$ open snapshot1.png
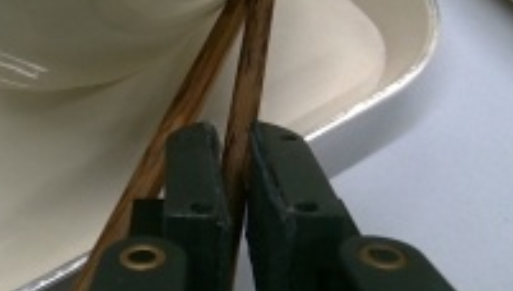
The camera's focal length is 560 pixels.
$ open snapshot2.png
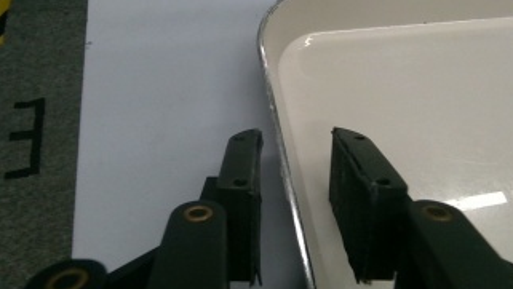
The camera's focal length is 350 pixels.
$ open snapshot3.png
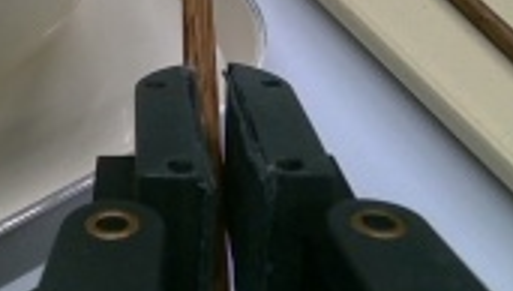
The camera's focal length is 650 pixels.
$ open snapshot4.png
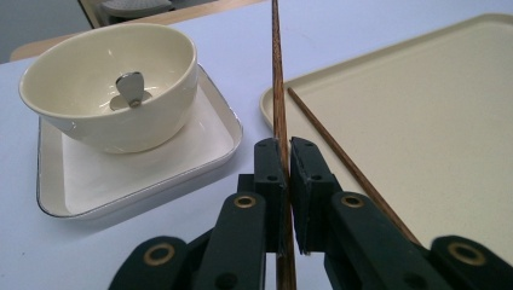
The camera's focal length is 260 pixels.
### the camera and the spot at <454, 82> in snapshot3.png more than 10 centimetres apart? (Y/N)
Y

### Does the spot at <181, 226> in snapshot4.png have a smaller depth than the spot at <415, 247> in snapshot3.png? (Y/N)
N

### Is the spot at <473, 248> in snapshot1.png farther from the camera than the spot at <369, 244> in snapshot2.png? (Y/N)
Y

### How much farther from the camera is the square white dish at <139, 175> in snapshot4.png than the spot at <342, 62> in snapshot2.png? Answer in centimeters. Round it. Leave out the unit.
7

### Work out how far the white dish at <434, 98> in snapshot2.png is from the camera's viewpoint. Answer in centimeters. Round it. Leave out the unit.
13

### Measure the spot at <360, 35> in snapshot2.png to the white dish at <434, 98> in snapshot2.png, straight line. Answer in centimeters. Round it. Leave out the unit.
4

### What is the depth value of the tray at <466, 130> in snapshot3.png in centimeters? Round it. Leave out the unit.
17

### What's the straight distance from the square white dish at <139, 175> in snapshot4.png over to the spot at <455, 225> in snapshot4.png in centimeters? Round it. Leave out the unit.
23

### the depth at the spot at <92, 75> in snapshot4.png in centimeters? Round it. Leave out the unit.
23

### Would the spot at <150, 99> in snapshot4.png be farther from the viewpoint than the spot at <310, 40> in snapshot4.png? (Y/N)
N

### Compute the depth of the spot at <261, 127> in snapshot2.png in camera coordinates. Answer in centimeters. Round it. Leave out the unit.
12

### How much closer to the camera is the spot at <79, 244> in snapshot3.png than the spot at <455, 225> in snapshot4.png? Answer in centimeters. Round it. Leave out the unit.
11

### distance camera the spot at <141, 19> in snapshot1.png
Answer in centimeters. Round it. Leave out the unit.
10

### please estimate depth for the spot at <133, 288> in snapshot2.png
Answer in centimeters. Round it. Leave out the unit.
6

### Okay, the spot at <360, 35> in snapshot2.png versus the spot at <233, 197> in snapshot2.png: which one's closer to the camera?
spot at <233, 197> in snapshot2.png

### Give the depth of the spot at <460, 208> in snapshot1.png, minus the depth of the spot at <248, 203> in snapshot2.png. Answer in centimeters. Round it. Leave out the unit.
7

